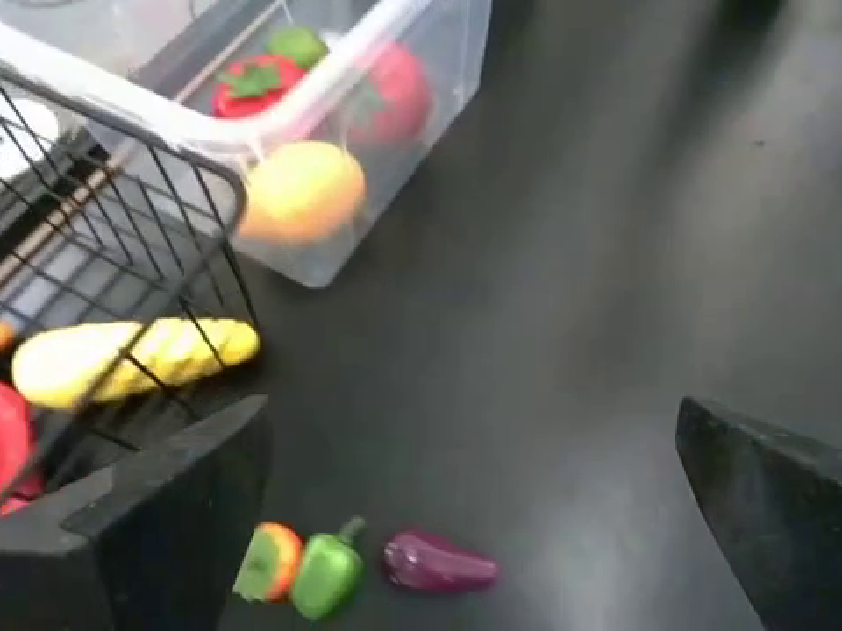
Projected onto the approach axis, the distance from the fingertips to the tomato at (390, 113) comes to 23.2 cm.
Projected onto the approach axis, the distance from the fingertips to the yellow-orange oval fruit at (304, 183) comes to 18.0 cm.
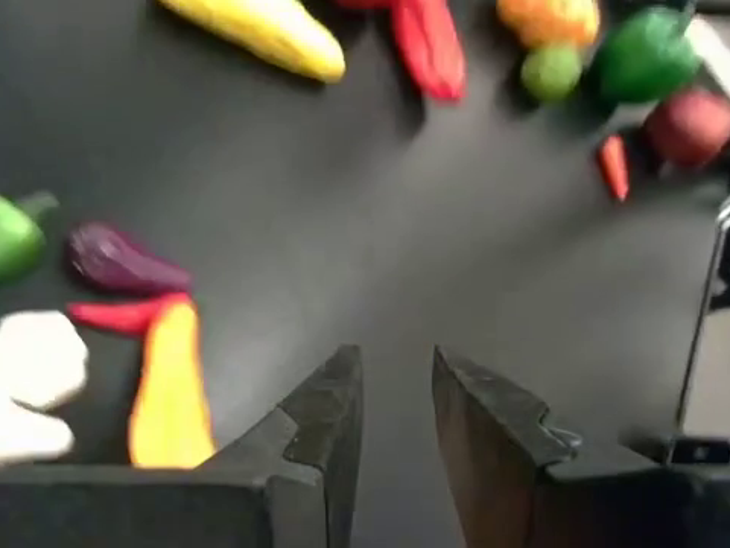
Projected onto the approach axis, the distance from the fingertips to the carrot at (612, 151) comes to 37.7 cm.
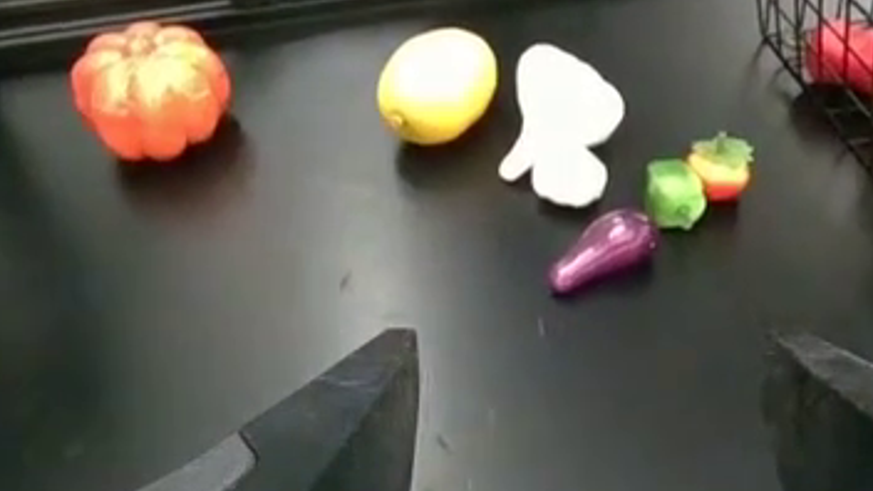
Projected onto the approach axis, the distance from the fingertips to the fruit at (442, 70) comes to 33.6 cm.
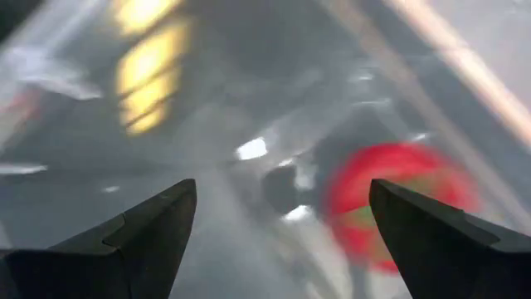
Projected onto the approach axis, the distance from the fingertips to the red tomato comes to 8.1 cm.
